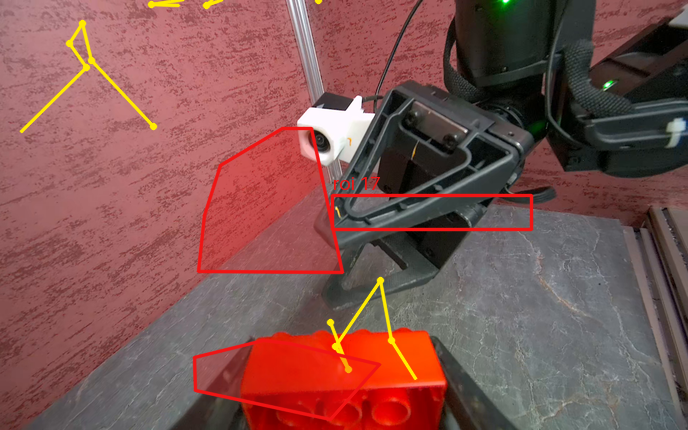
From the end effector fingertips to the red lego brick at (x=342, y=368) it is 2.1 cm.
